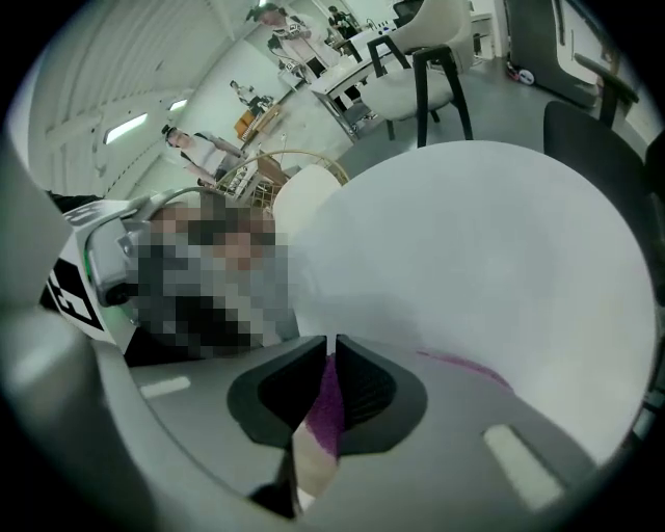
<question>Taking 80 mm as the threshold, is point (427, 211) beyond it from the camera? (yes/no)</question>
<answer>Yes.</answer>
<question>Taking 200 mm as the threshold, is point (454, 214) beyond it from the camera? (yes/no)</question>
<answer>No.</answer>
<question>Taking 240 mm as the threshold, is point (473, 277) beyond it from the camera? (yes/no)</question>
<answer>No.</answer>
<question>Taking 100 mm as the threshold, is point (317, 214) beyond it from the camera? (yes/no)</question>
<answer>Yes.</answer>
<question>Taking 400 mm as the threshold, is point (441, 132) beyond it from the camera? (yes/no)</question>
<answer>Yes.</answer>
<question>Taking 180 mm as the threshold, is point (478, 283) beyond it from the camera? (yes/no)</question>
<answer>No.</answer>
